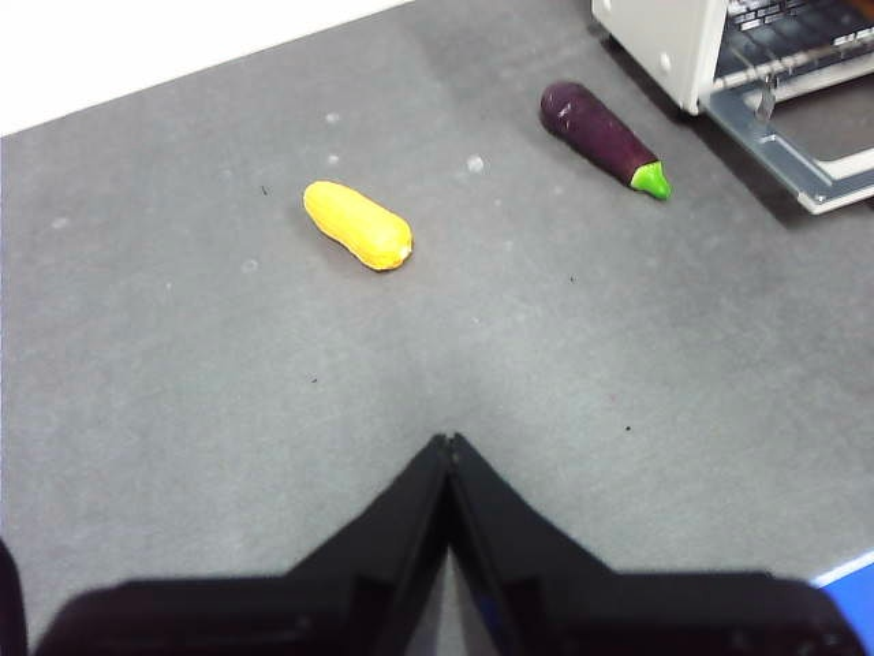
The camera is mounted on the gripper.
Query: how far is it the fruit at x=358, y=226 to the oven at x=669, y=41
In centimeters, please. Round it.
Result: 31
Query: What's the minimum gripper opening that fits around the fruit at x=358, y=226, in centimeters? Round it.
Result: 5
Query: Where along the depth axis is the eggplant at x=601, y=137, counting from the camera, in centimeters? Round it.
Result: 54
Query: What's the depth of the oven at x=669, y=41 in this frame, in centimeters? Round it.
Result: 54
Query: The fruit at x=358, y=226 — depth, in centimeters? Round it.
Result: 51
